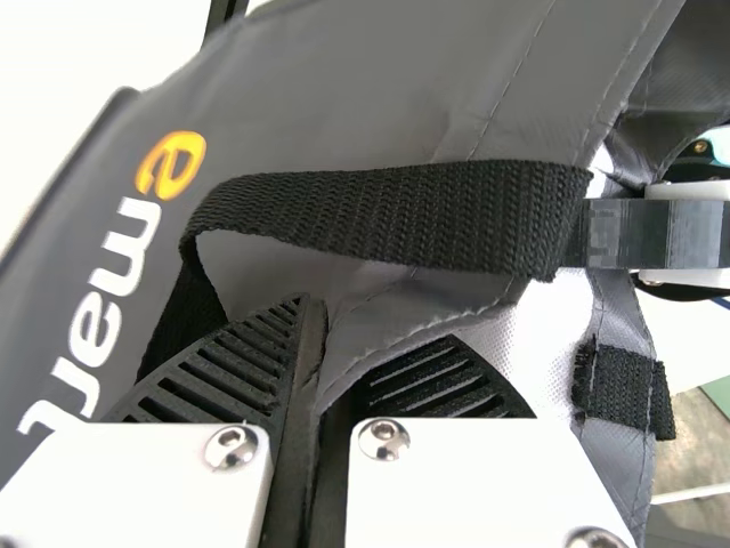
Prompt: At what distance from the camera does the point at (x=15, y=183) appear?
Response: Seen from the camera, the point at (x=15, y=183) lies at a depth of 44.1 centimeters.

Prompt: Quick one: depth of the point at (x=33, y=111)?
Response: Along the camera's viewing axis, the point at (x=33, y=111) is 39.4 centimeters out.

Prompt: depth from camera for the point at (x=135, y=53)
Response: The z-distance from the camera to the point at (x=135, y=53) is 41.2 centimeters.

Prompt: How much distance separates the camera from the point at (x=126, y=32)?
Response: Relative to the camera, the point at (x=126, y=32) sits at a depth of 39.1 centimeters.

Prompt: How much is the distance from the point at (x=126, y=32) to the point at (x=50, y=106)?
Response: Going straight from the point at (x=126, y=32) to the point at (x=50, y=106) covers 9.7 centimeters.

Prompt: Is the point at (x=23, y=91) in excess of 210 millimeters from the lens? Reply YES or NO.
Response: YES

